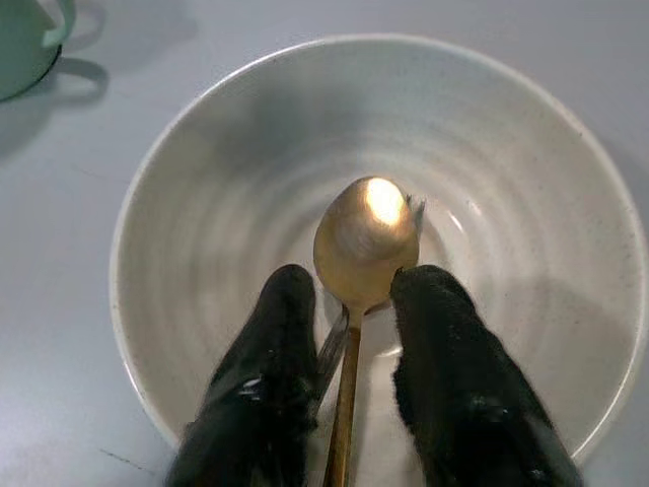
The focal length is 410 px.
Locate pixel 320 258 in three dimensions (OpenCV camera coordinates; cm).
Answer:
(-0.1, 0.7, 13.7)

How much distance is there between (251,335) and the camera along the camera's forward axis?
7.3 centimetres

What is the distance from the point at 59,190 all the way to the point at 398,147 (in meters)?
0.169

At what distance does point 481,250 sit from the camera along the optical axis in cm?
16.4

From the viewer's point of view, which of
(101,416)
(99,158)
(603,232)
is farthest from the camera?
(99,158)

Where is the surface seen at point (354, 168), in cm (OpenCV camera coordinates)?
(1.3, -2.9, 17.5)

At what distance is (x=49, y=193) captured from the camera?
207mm

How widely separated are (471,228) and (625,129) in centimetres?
9.5

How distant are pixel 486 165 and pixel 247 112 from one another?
0.306 feet

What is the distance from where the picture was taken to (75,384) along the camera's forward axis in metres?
0.172

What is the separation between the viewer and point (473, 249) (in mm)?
166

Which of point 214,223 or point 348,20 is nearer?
point 214,223

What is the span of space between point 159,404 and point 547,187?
0.472ft

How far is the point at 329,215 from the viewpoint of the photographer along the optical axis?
139 mm

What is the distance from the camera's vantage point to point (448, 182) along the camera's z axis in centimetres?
17.0

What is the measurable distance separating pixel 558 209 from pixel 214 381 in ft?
0.425

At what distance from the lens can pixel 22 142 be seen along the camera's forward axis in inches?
8.70

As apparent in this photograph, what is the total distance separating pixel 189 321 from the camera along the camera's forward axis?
147 millimetres

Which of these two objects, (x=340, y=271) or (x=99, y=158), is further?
(x=99, y=158)

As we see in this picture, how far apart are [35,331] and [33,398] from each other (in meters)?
0.028

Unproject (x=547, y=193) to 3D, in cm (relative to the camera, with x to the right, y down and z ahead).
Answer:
(7.9, -1.6, 14.6)

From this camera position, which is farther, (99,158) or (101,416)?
(99,158)

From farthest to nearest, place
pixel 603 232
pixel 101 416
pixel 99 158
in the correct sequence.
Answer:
pixel 99 158
pixel 101 416
pixel 603 232
